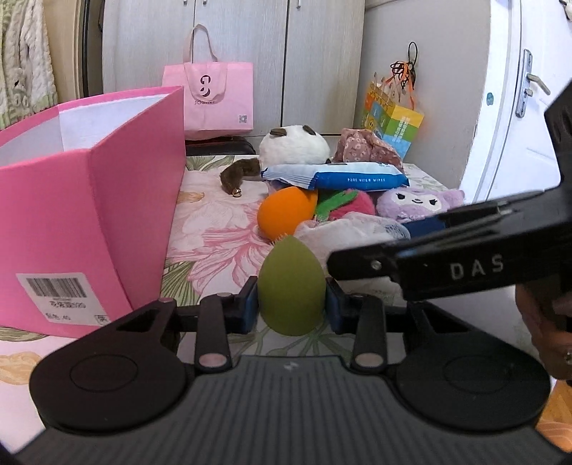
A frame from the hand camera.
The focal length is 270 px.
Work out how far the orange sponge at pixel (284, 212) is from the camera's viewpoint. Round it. Approximately 19 cm
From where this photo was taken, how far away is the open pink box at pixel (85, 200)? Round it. Approximately 7 cm
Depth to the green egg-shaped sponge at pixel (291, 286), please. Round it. Approximately 12 cm
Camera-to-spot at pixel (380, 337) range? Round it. Approximately 7 cm
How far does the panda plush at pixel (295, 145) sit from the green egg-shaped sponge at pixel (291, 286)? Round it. Approximately 19 cm
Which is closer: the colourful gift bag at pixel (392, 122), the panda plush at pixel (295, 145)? The panda plush
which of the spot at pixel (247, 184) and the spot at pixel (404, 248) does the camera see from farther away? The spot at pixel (247, 184)
